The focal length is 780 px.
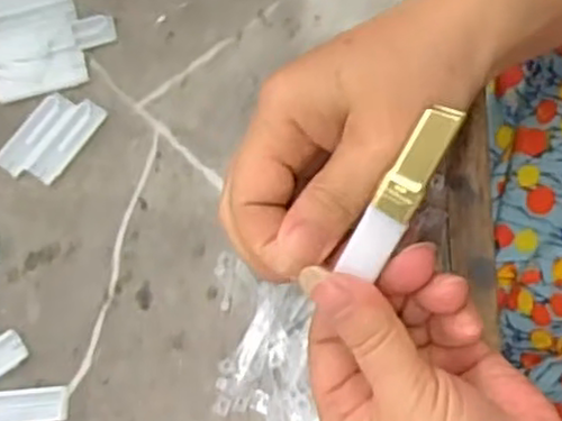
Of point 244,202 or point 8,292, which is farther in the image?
point 8,292

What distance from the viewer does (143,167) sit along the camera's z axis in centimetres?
36.8

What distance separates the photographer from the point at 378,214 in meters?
0.25

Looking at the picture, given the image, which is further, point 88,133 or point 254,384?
point 88,133

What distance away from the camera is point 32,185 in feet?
1.22

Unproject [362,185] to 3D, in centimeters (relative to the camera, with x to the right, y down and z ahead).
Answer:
(2.8, -0.8, 26.2)

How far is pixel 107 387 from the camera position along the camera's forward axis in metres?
0.35

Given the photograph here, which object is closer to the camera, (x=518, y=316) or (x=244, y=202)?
(x=244, y=202)

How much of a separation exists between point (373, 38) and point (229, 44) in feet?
0.40

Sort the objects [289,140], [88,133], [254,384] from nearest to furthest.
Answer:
[289,140]
[254,384]
[88,133]

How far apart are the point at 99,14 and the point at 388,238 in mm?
203

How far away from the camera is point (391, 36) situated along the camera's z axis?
0.876 feet

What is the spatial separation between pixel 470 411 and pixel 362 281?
5.4 centimetres

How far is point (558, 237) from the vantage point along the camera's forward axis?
14.58 inches

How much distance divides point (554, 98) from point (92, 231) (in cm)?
22.5

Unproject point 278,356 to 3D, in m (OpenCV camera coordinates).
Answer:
(0.000, 0.061, 0.334)

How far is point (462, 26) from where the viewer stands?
26.8 cm

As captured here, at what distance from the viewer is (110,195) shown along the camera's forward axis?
367 millimetres

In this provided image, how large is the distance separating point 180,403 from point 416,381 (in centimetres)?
13.2

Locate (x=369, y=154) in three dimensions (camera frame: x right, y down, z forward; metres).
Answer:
(0.030, -0.019, 0.259)

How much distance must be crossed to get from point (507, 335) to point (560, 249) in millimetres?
49

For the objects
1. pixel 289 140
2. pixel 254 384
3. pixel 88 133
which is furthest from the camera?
pixel 88 133

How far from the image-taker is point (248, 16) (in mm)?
375
